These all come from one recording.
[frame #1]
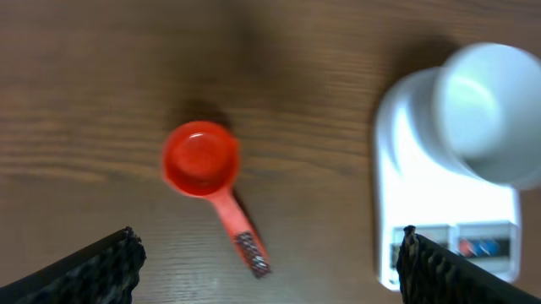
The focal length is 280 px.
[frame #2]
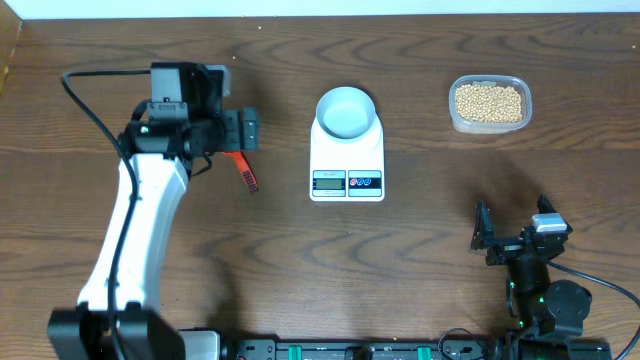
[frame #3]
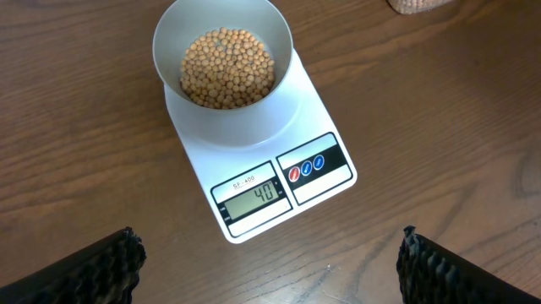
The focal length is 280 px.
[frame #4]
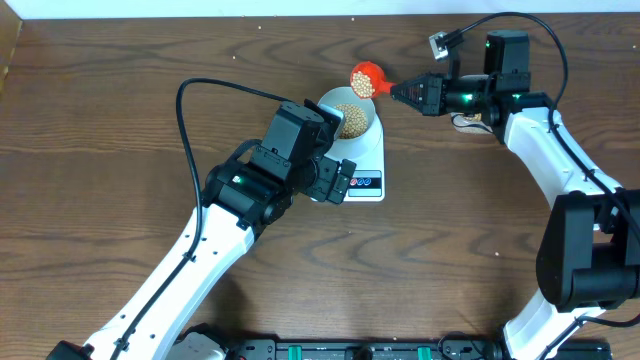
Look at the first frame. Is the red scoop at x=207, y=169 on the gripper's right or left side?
left
